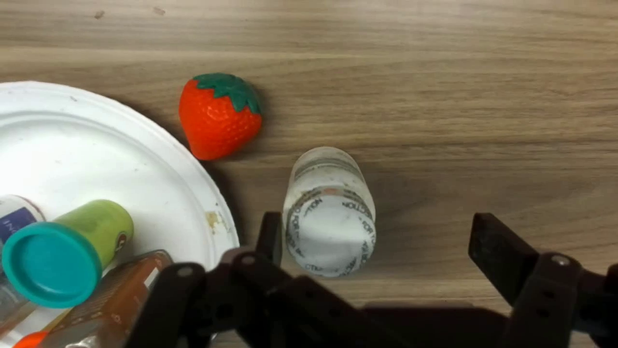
> Ranking the objects by how close they appear to the image's bottom edge, closest first, does the toy strawberry at [219, 115] rank above the sealed white pill bottle at [330, 212]?
A. yes
B. no
B
> For the slowest grab of the white plate at [144, 149], should the gripper parked at the right or left edge of the picture be used?
A. right
B. left
A
> Viewing this image upside down (turned, not mirrored), which side of the sealed white pill bottle at [330, 212] is the toy strawberry at [219, 115] on, left or right?
A. left
B. right
B
> Would the NumPy slice img[:, img.shape[1] // 2:] include the part of the teal-lidded green tub at [72, 252]?
A. no
B. yes
A
> If this image were projected onto a thin screen and watched from in front of the screen, would the toy strawberry at [219, 115] appear to the left or right of the sealed white pill bottle at [330, 212]?
A. right
B. left
B
